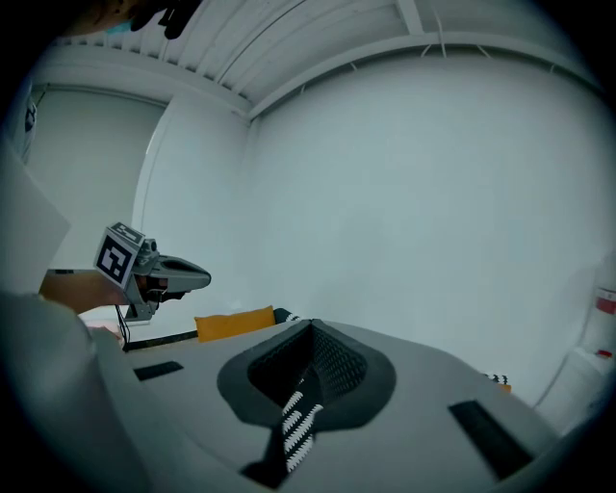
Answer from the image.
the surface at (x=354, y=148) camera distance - 750 millimetres.
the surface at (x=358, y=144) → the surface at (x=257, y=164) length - 1031 millimetres.
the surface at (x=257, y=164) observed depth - 1304 millimetres.
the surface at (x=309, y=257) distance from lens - 925 millimetres.
